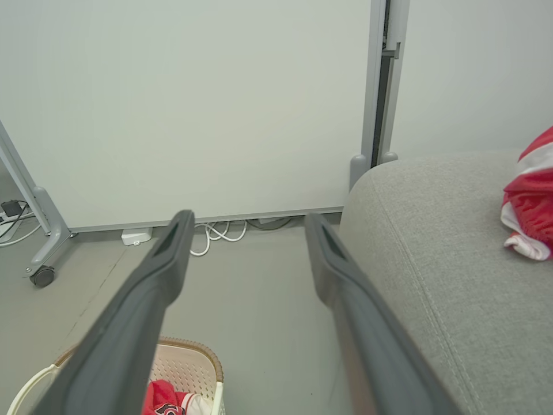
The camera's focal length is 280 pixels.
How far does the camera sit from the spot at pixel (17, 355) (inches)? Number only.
23.0
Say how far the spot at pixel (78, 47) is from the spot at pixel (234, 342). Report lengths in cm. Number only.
75.4
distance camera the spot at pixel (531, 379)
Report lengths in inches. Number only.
7.4
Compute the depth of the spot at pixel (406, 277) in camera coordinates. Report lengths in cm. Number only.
29.8
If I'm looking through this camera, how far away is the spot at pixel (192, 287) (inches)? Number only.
28.5
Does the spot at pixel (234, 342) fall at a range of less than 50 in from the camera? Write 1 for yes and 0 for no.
1
